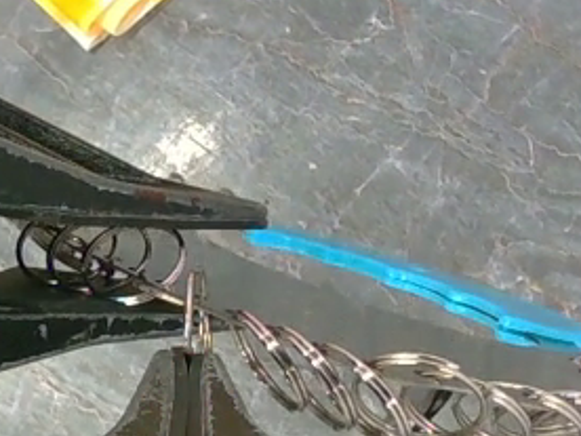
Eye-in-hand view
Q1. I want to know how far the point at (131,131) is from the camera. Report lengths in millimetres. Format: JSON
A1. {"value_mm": 377}

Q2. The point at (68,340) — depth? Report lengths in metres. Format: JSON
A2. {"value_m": 0.160}

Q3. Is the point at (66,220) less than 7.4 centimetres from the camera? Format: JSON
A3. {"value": false}

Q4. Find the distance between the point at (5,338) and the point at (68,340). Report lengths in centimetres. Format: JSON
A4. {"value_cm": 1.3}

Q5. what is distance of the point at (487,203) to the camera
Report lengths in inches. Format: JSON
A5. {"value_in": 14.3}

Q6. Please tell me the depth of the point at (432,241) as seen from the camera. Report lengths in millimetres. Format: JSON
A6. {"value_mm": 363}

